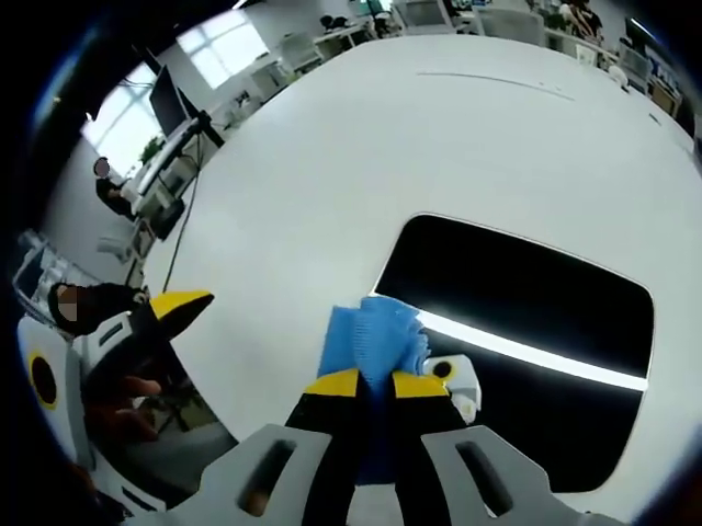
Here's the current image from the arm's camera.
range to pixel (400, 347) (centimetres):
10.8
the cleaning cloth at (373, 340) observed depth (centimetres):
10.7
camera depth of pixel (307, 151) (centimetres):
27.7
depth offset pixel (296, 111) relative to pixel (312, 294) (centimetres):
20.9
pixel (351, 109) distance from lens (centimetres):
30.5
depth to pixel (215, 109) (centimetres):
302.9
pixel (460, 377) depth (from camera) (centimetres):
11.2
